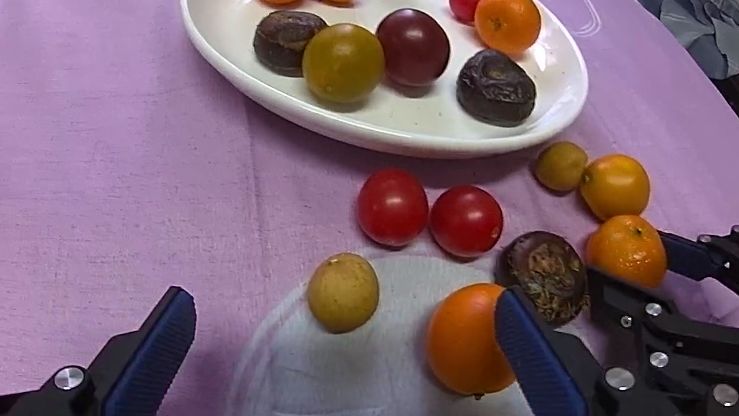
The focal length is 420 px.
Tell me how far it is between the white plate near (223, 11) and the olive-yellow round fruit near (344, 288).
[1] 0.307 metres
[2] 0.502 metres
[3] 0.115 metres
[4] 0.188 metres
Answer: [4] 0.188 metres
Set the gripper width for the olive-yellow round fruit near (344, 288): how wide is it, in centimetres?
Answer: 2.5 centimetres.
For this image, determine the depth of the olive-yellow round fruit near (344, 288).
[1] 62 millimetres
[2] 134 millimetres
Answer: [2] 134 millimetres
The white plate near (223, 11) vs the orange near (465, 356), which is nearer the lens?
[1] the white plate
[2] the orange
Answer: [2] the orange
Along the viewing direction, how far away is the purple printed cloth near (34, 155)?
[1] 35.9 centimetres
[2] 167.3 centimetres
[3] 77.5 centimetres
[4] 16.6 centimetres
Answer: [4] 16.6 centimetres
